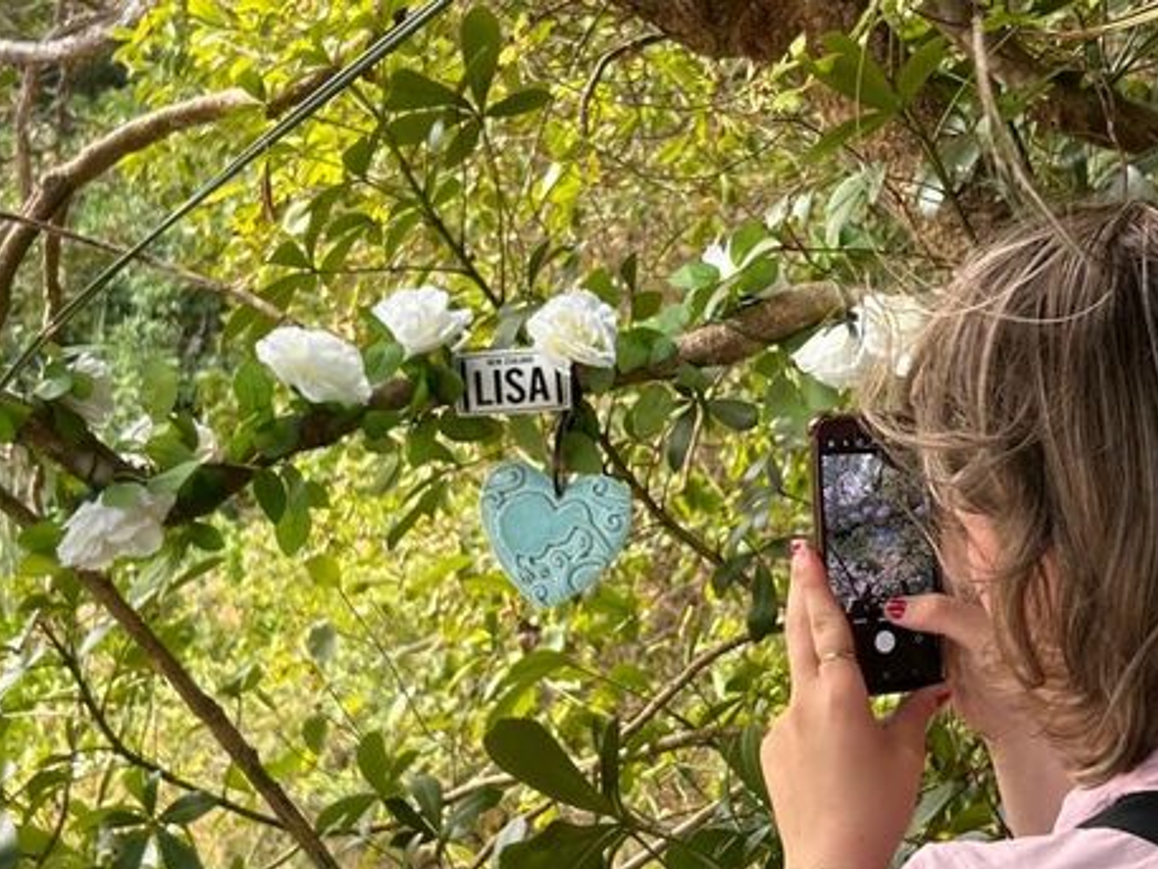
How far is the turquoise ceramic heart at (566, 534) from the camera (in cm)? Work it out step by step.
Edge pixels: (480, 519), (633, 519)
Physical span ≈ 8.8 cm
Span in pixels = 633 - 480 = 153 px
Focal length ≈ 1950 px
Depth = focal length · physical span / span in pixels = 1950 · 8.8 / 153 = 112.2 cm
